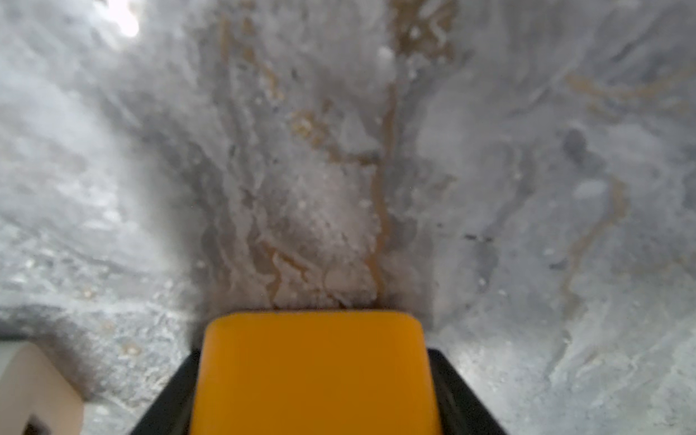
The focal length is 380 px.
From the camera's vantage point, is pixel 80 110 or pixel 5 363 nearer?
pixel 80 110

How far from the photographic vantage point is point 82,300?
74 mm

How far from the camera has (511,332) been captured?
10.4 centimetres

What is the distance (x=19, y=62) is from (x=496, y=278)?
0.088m

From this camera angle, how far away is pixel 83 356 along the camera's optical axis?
0.091 metres

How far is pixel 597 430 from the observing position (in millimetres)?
178

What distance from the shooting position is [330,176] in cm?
5.8

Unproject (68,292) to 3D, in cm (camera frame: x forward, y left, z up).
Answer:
(7.2, 5.6, -1.4)

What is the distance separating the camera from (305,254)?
72mm

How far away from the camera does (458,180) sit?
0.062 meters

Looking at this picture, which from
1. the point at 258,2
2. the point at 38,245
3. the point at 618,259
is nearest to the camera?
the point at 258,2

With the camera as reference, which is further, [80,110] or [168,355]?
[168,355]

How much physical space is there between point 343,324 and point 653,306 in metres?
0.078

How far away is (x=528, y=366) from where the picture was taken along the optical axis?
0.398 ft

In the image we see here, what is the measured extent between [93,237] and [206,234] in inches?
0.76

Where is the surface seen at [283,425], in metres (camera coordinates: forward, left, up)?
(0.071, 0.012, -0.034)

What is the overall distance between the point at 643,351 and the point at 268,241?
0.116m

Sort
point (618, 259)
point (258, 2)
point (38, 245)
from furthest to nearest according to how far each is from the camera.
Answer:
point (618, 259)
point (38, 245)
point (258, 2)

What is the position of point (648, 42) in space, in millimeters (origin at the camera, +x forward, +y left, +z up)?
(48, -38, 21)

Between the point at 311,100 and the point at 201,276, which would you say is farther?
the point at 201,276

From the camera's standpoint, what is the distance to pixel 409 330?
8.2 centimetres

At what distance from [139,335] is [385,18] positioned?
0.083m

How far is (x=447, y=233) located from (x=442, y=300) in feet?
0.073
